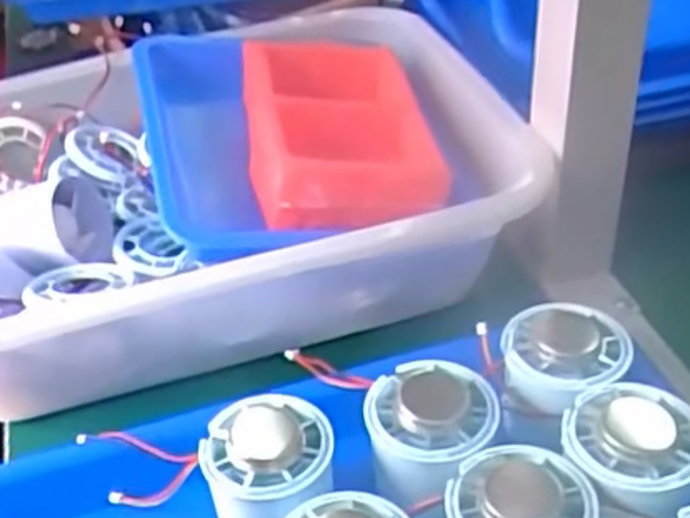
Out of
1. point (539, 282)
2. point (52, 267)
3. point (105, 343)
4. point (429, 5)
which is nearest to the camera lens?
point (105, 343)

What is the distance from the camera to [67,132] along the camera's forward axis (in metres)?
0.579

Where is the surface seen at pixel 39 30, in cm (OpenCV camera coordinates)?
(-27.1, -20.3, 82.2)

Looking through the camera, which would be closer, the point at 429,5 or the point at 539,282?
the point at 539,282

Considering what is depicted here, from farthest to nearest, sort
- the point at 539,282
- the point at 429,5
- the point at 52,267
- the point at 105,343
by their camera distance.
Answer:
the point at 429,5 > the point at 539,282 > the point at 52,267 > the point at 105,343

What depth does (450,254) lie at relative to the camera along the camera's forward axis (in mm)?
491

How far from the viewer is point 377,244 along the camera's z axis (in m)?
0.438

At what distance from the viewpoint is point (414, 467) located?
1.266 feet

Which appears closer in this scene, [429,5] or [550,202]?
[550,202]

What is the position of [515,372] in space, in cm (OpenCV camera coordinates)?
(7.5, 5.0, 41.6)

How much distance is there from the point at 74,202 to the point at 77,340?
0.383 feet

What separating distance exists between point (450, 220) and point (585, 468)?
0.452ft

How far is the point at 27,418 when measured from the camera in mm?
471

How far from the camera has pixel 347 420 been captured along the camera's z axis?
449 millimetres

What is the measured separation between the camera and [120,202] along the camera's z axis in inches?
21.49

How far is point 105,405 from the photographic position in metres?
0.490

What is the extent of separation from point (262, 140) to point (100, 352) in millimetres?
155

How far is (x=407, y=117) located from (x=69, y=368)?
0.789ft

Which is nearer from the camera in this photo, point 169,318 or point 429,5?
point 169,318

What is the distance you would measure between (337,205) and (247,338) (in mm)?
83

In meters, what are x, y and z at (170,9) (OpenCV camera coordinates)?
(-0.131, -0.187, 0.699)

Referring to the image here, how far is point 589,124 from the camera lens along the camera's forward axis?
470mm

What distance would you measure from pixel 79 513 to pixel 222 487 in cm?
9.5
